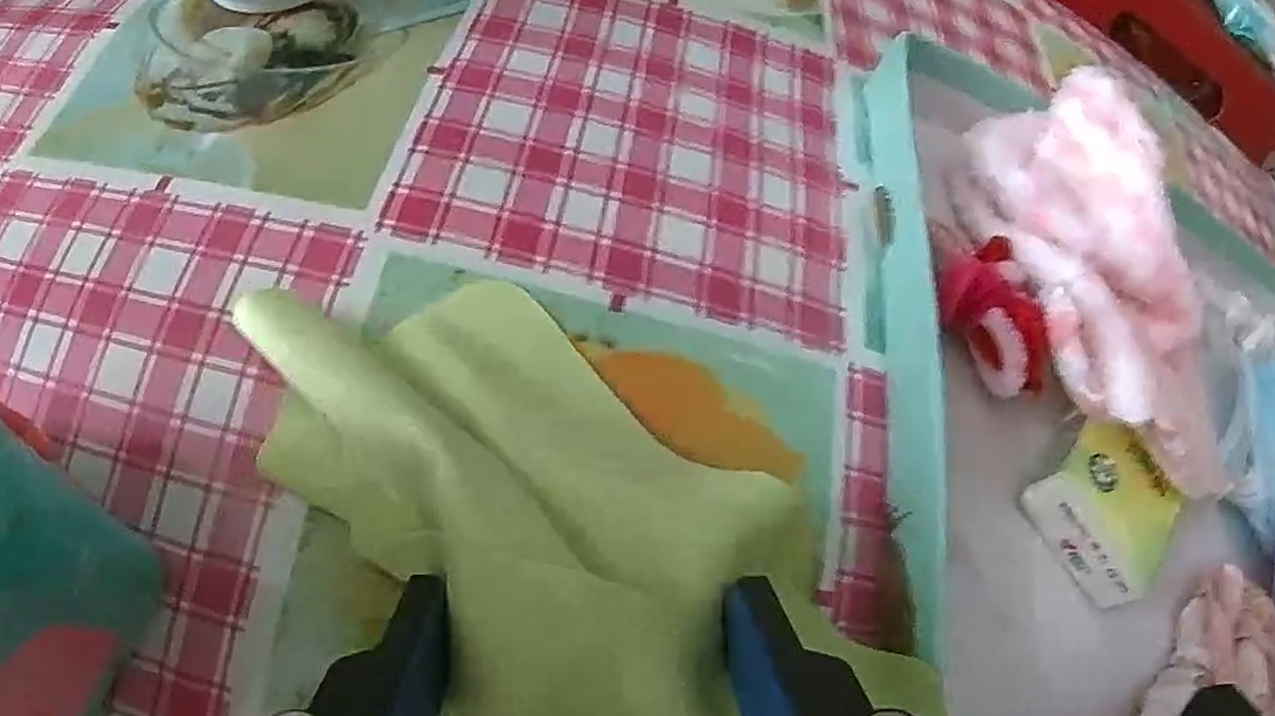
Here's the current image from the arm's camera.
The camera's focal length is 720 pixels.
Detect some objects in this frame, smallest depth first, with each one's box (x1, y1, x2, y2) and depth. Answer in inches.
small yellow box: [1020, 420, 1185, 609], 5.8 in
pink fluffy cloth: [949, 68, 1231, 496], 6.5 in

